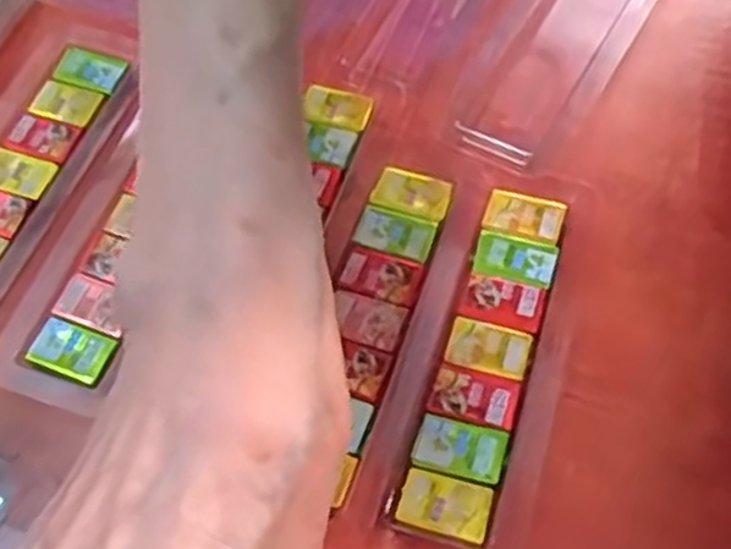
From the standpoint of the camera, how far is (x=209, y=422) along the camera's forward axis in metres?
0.173

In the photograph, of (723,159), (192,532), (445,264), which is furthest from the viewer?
(723,159)

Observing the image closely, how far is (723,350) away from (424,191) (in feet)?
0.355

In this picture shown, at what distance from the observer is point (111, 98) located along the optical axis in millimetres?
323

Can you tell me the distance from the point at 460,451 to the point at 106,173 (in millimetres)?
156

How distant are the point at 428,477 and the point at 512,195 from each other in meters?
0.103

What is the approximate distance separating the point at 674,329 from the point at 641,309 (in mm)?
12

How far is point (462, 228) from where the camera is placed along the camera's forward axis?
292mm

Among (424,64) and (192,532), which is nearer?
(192,532)

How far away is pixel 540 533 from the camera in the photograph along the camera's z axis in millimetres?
246

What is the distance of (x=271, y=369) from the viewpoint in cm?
17.9

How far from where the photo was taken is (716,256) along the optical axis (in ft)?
0.950

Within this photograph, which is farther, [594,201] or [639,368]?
[594,201]

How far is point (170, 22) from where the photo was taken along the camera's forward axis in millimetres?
221

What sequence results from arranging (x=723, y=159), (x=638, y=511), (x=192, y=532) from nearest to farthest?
1. (x=192, y=532)
2. (x=638, y=511)
3. (x=723, y=159)

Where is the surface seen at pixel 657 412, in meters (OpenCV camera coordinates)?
(0.089, 0.042, 0.265)

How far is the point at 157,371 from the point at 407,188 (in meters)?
0.139

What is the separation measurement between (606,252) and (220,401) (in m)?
0.164

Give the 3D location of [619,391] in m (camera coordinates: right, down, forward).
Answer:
(0.078, 0.036, 0.268)

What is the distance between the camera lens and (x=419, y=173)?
0.303 meters

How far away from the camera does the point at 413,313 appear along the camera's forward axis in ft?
0.902

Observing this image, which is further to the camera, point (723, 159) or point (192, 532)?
point (723, 159)

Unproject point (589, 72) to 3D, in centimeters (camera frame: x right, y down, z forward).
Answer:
(8.2, -7.3, 32.8)
